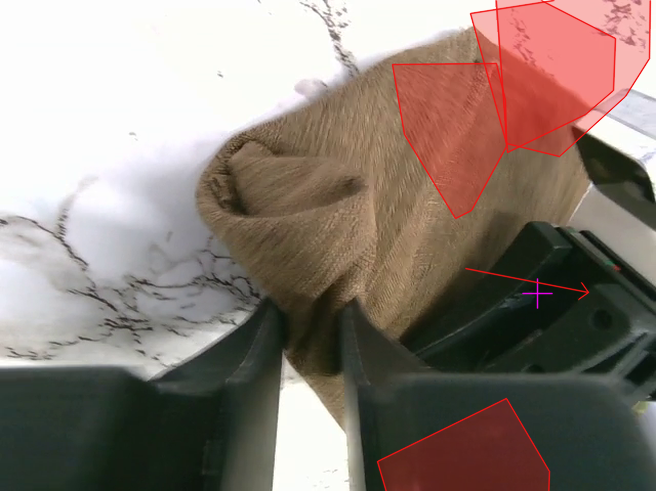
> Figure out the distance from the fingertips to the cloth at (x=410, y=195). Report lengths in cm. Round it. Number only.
6
